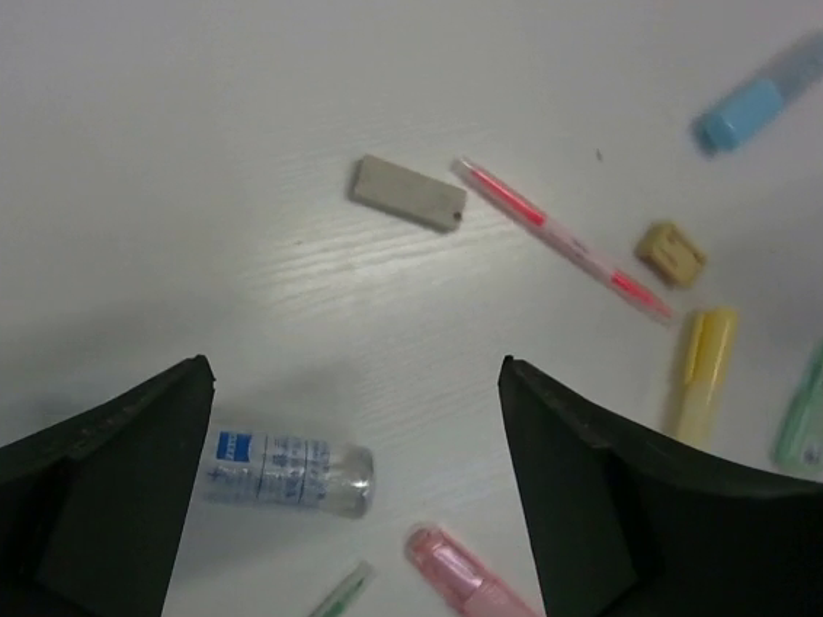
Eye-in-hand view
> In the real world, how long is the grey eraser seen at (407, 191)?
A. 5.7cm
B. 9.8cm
A.
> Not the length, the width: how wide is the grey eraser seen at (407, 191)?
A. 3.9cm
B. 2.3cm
B.
